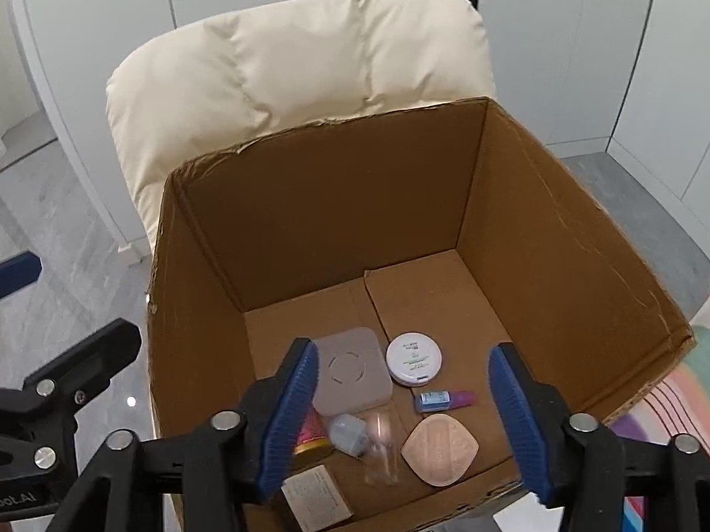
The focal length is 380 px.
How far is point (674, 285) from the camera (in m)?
0.963
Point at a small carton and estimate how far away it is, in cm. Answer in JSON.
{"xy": [316, 498], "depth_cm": 24.6}
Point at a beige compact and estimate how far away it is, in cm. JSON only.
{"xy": [440, 450], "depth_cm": 30.3}
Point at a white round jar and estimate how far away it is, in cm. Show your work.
Pixel: (414, 358)
Edge pixels: (386, 359), (442, 359)
Size in pixels = 442 - 386 = 56 px
Physical size ≈ 5.6 cm
Distance = focal length × physical size / size in pixels = 380 × 5.6 / 56 = 38.0 cm
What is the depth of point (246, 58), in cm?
38.5
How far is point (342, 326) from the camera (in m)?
0.406
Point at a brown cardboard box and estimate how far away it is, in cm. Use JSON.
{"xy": [521, 208], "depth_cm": 33.2}
